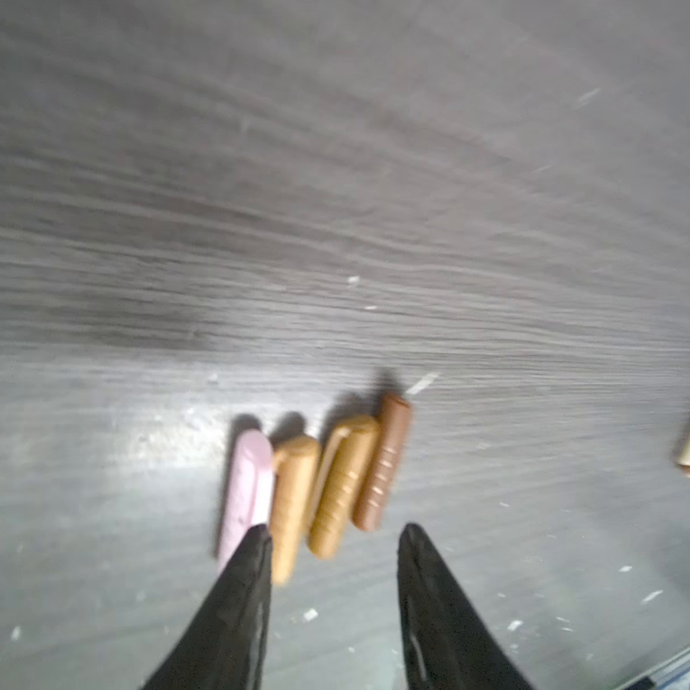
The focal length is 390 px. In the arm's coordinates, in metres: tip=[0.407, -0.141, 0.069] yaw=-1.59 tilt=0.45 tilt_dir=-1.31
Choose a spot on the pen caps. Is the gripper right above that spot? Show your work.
Pen caps: at (345, 490)
Where the gripper would land: (272, 443)
Offset right in the image: about 0.026 m
Offset up in the image: about -0.025 m
Image right, in the arm's axes = (cos(yaw), sin(yaw)) = (cos(-1.59), sin(-1.59)) = (-0.019, -1.000)
Image up, in the arm's axes = (-sin(yaw), cos(yaw)) = (1.000, -0.019)
Move = offset right * image right + offset up * image up = 0.026 * (-0.019, -1.000) + (-0.025) * (1.000, -0.019) = (-0.025, -0.026) m
Target = tip + move = (0.407, -0.141) + (-0.025, -0.026) = (0.382, -0.167) m
Distance to move = sqrt((-0.025)^2 + (-0.026)^2) = 0.036 m
Lined up (within 0.02 m)? 0.036 >= 0.02, so no
